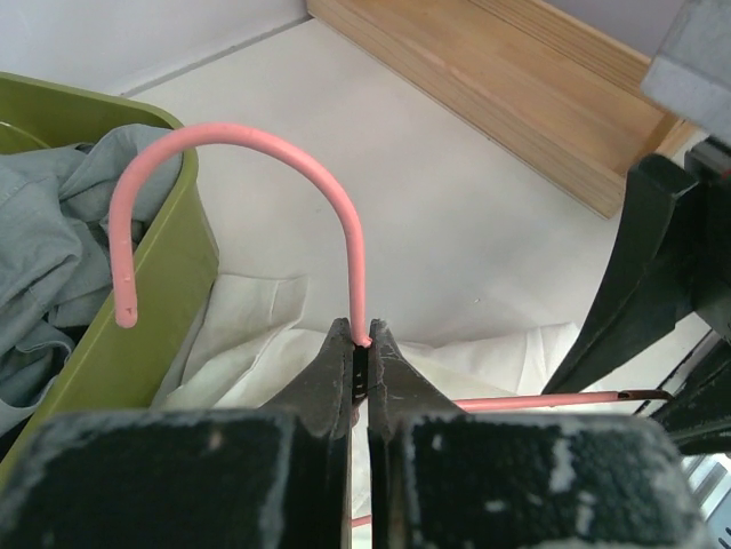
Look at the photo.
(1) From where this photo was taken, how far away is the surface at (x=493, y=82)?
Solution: 643 mm
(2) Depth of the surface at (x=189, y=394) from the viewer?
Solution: 362 mm
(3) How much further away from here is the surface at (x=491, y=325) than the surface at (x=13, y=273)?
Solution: 191 mm
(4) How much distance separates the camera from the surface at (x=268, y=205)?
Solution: 533 mm
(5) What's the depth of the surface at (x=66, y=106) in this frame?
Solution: 388 mm
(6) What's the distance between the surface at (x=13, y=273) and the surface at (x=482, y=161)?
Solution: 498 mm
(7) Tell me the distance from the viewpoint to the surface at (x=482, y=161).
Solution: 575 mm
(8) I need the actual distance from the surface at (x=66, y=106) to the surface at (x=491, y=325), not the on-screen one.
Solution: 449 mm
